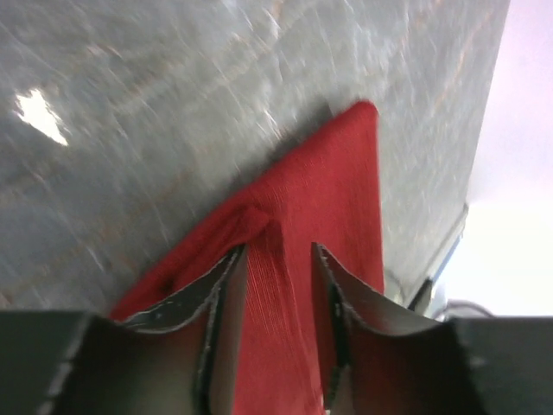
> Does the spot at pixel (239, 289) appear deeper in the image than the spot at pixel (337, 54)?
no
> What distance is the spot at pixel (127, 282) from the camera at in inches?
4.8
> Estimate how far the spot at pixel (121, 194) lies from the spot at pixel (127, 282) in the physical scene. (in inches)
1.3
> Can you measure the spot at pixel (243, 184) to the spot at pixel (239, 289) in inches?
1.9
> does the camera sit more than 7 inches from the spot at pixel (37, 145)
no
> Please report the distance between the lens and the spot at pixel (498, 273). (in inches)
27.4
